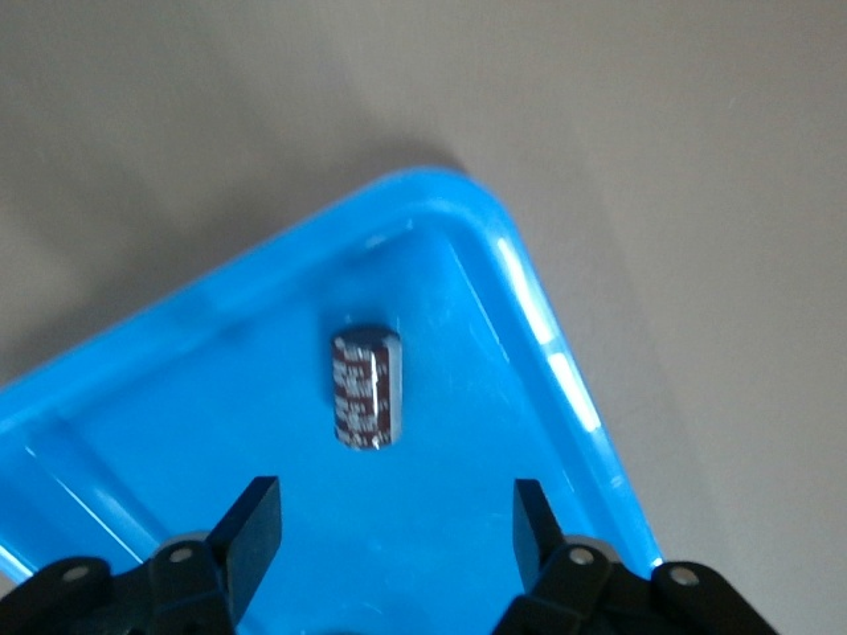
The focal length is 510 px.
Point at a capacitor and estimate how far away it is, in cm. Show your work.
Location: (364, 389)
Edge pixels: (366, 324), (366, 449)
Span in the image = 449 − 324 = 125 px
Real span ≈ 5.3 cm
Depth = focal length × real span ÷ span in the image = 510 × 5.3 ÷ 125 = 21.6 cm
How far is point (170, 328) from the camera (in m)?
0.185
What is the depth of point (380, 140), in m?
0.202
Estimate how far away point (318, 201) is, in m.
0.208
